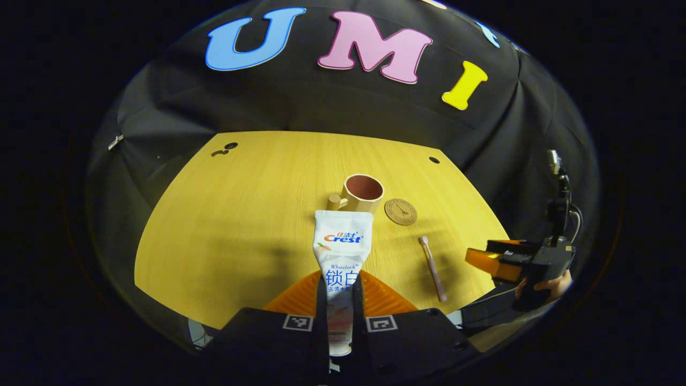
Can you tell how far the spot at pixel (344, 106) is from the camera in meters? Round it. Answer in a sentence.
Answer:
The z-distance from the camera to the spot at pixel (344, 106) is 0.53m.
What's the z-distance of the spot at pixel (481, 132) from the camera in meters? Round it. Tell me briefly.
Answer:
The spot at pixel (481, 132) is at a depth of 0.61m.
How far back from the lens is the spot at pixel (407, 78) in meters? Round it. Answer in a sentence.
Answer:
The photo places the spot at pixel (407, 78) at a depth of 0.42m.
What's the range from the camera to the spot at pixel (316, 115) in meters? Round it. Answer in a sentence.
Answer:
Seen from the camera, the spot at pixel (316, 115) lies at a depth of 0.56m.
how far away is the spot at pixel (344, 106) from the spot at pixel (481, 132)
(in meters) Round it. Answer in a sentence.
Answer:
The actual distance between the spot at pixel (481, 132) and the spot at pixel (344, 106) is close to 0.72m.
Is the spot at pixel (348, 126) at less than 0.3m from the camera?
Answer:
No.
